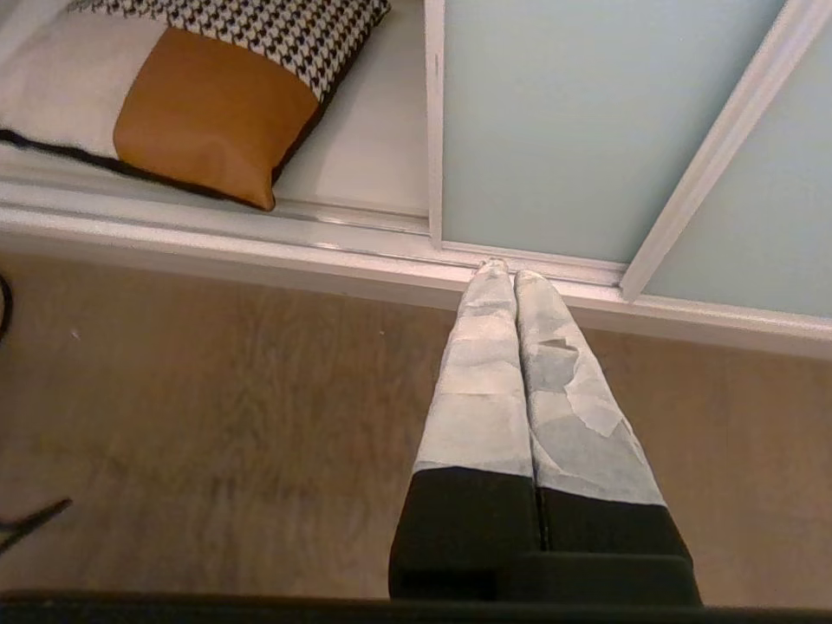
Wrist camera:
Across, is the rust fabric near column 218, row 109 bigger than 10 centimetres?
Yes
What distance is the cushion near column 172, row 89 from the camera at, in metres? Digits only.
0.660
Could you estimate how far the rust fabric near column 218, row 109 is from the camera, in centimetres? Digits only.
65.3
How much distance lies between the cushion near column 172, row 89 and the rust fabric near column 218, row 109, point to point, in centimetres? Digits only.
6.4
